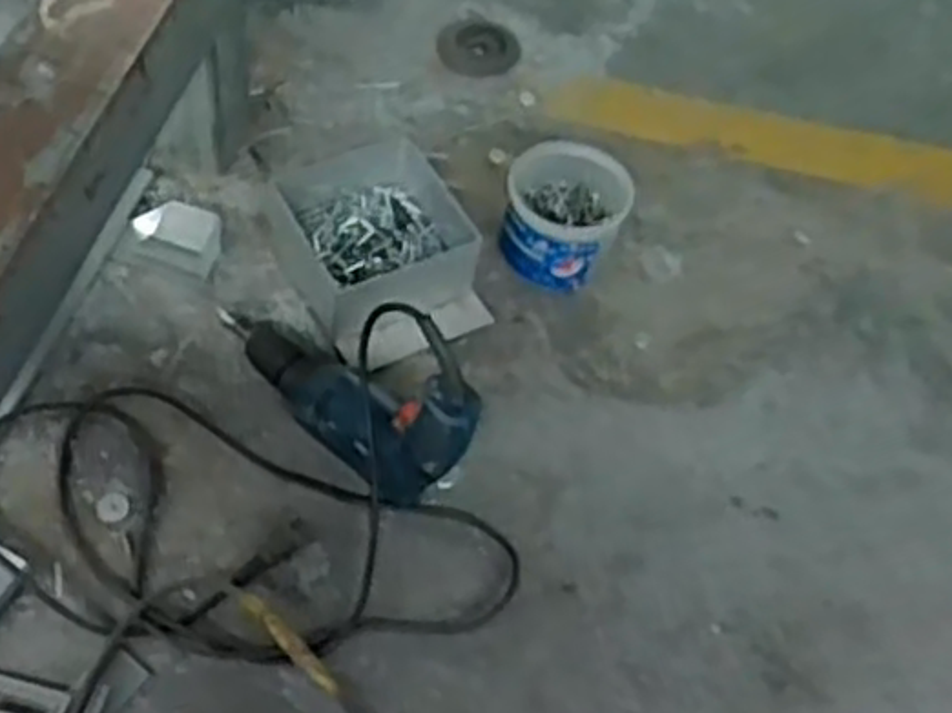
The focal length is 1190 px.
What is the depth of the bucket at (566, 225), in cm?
113.9
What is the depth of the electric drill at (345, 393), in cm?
99.8
